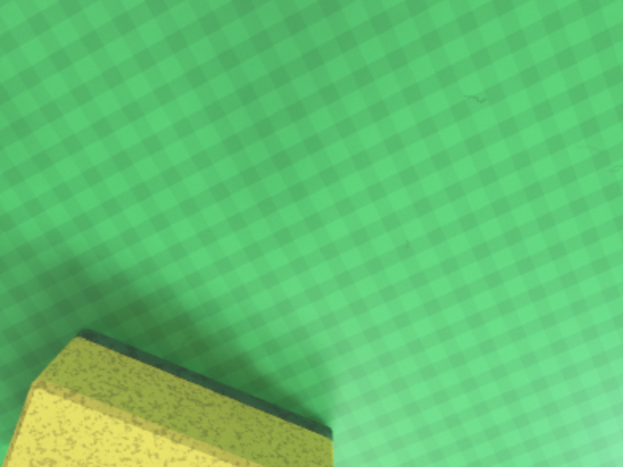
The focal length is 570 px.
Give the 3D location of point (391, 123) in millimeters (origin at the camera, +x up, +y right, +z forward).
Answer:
(35, 26, 182)

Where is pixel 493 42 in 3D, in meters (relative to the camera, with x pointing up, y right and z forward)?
(0.058, 0.055, 0.174)

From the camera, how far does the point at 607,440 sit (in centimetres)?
21.3

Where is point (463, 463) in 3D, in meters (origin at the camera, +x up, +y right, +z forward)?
(-0.089, 0.059, 0.217)

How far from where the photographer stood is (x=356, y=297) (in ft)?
0.651

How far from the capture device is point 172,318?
0.202 metres

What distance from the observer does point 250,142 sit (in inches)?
7.25

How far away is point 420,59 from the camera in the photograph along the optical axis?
17.6 centimetres

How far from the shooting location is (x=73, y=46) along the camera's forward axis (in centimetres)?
17.7

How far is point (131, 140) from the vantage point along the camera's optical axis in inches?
7.28

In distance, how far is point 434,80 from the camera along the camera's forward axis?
0.178 meters

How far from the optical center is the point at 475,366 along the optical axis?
0.205 meters
